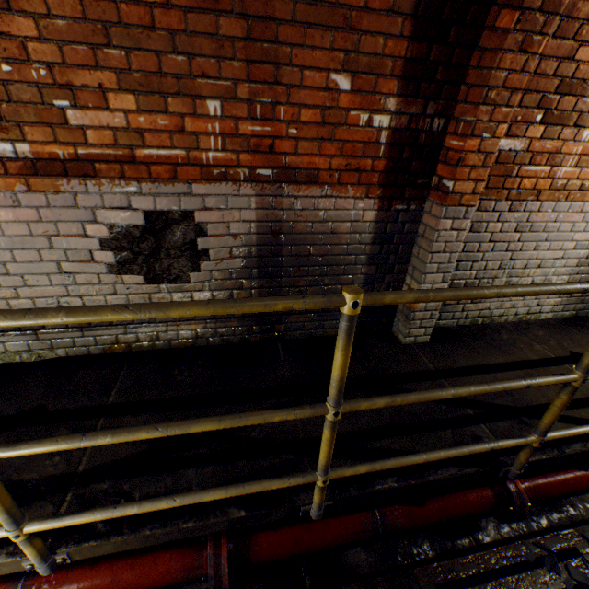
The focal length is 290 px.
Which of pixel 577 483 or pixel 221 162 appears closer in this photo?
pixel 221 162

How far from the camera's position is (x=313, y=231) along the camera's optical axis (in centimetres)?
229

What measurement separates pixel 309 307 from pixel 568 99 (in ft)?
8.81

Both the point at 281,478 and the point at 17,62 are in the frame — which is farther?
the point at 17,62

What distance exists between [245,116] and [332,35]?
2.13 feet

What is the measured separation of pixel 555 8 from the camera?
157 centimetres

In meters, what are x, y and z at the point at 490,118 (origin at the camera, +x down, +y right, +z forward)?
(-1.12, 1.25, 1.88)

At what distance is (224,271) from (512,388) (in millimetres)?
1921

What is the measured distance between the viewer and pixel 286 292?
2.51 m

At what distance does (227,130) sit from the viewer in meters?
1.83

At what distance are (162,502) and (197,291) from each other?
4.72 feet

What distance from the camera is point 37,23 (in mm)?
1426

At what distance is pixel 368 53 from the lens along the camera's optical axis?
174 cm

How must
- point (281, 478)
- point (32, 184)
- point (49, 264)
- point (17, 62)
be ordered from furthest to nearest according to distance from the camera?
point (49, 264), point (32, 184), point (17, 62), point (281, 478)

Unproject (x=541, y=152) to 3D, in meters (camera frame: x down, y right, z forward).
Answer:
(-1.12, 1.94, 2.31)

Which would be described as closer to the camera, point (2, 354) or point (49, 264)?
point (49, 264)

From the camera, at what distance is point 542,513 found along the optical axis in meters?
2.34

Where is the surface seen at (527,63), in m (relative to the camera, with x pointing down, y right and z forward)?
(-1.36, 1.37, 1.72)

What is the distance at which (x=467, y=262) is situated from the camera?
273 cm

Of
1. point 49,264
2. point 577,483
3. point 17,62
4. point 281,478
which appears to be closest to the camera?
point 281,478

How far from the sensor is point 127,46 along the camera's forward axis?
153cm

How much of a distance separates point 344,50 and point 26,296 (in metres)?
2.67

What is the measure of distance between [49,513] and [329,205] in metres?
2.39
